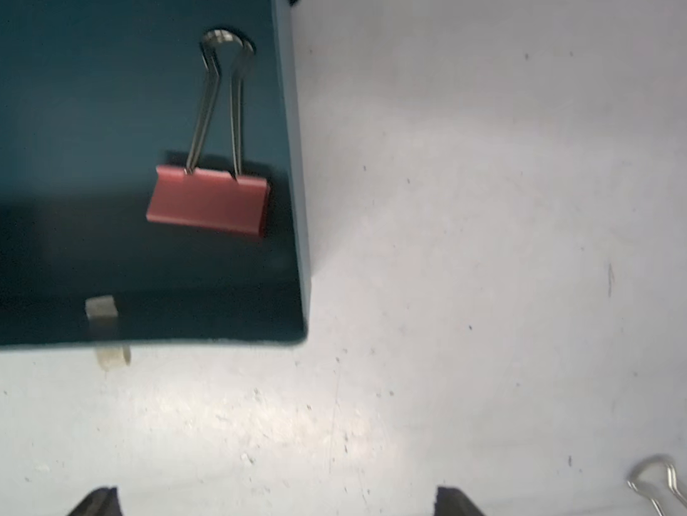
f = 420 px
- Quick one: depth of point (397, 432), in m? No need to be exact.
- around 0.22 m
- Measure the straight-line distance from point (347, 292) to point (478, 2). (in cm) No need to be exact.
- around 12 cm
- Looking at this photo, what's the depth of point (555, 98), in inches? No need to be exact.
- around 8 in
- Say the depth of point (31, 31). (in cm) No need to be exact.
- around 18 cm
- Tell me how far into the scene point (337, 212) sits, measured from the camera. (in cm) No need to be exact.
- around 20 cm
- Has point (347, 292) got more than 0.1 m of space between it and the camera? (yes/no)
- yes
